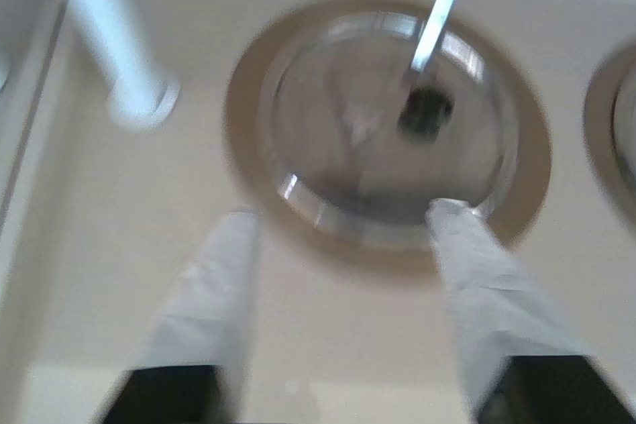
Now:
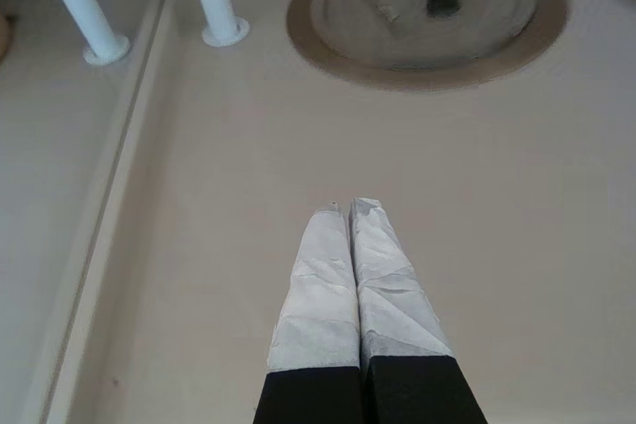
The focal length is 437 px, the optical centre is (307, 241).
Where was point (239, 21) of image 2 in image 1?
[163, 90]
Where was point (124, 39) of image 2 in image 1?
[0, 77]
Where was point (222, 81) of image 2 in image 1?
[131, 200]
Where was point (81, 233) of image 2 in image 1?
out of view
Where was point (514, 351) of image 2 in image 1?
out of view
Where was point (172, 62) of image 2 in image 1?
[68, 140]
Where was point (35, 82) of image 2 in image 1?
out of view
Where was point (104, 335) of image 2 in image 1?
out of view
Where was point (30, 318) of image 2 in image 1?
out of view
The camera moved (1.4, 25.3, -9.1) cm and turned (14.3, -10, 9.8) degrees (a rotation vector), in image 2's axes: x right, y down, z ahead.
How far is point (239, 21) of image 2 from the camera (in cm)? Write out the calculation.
Same point in image 1: (163, 90)
Lens distortion: small
With the camera's turn undone = (163, 90) rotated by (-14.3, 10, -9.8) degrees = (236, 226)
Disparity in y = 226 − 21 = 205 px
Pixels from centre = 226 − 241 = -15 px
Depth = (focal length × move down − pixels from centre × move ahead) / disparity = (437 × 25.3 − (-15) × (-9.1)) / 205 = (11056.1 − 136.5) / 205 = 10919.6 / 205 = 53.3 cm
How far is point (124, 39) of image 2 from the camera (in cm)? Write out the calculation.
Same point in image 1: (0, 77)
Lens distortion: small
With the camera's turn undone = (0, 77) rotated by (-14.3, 10, -9.8) degrees = (101, 243)
Disparity in y = 243 − 39 = 204 px
Pixels from centre = 243 − 241 = 2 px
Depth = (focal length × move down − pixels from centre × move ahead) / disparity = (437 × 25.3 − 2 × (-9.1)) / 204 = (11056.1 − (-18.2)) / 204 = 11074.3 / 204 = 54.3 cm
